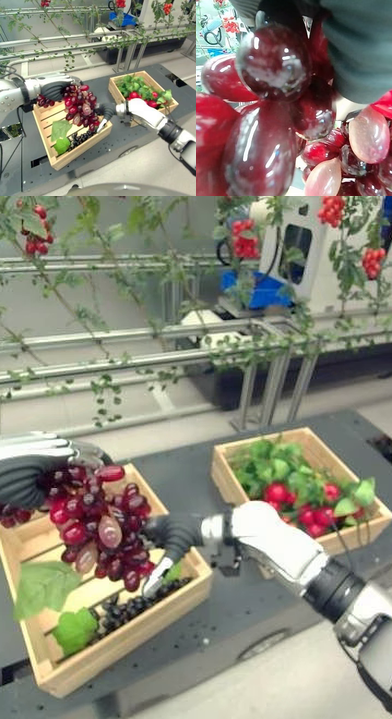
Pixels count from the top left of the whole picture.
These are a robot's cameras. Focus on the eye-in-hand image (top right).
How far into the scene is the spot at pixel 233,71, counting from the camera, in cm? 7.9 cm
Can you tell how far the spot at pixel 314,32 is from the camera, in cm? 6.7 cm
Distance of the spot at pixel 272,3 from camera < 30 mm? Nope
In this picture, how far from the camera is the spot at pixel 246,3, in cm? 7.1 cm
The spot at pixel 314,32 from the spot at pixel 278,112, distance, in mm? 40 mm
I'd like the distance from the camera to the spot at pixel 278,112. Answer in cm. 6.6 cm
